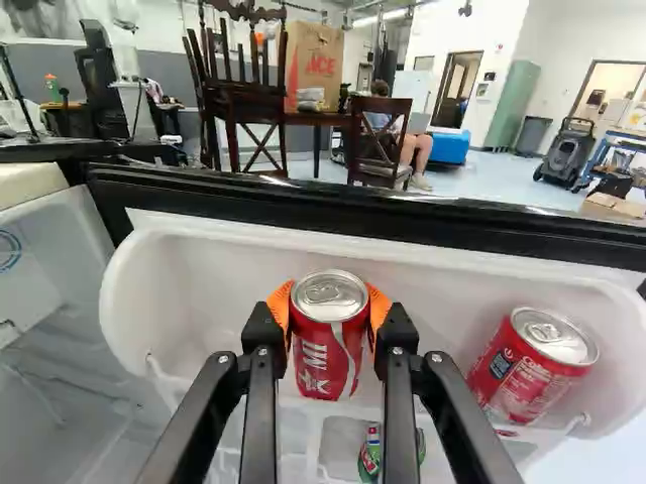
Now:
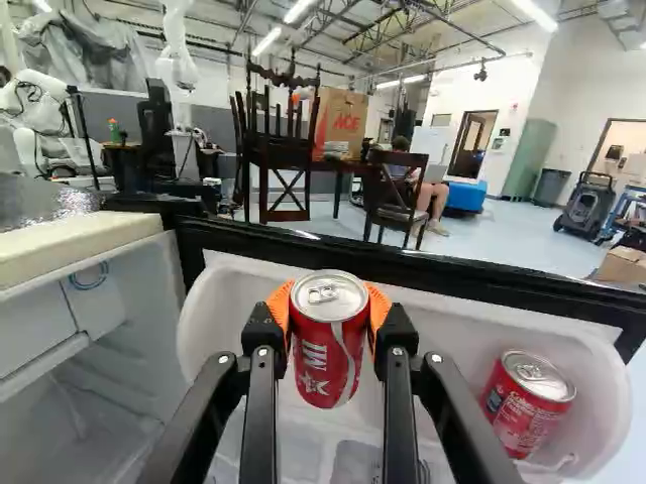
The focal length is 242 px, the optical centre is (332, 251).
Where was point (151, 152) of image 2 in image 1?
[99, 111]
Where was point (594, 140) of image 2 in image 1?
[577, 84]
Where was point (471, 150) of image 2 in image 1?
[455, 98]
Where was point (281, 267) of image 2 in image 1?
[236, 226]
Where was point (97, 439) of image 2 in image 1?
[71, 428]
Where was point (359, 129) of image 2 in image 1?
[336, 73]
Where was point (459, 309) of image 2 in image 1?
[463, 263]
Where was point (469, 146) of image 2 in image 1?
[453, 93]
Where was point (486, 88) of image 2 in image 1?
[470, 25]
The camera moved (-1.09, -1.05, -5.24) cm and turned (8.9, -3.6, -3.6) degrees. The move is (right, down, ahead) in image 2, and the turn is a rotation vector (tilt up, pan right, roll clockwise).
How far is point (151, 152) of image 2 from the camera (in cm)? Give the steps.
In image 1: (99, 111)
Lens distortion: too large to triangulate
Estimated depth ≈ 213.2 cm
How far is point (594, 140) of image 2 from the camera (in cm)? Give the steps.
In image 1: (577, 84)
Lens distortion: too large to triangulate
Estimated depth ≈ 473.4 cm
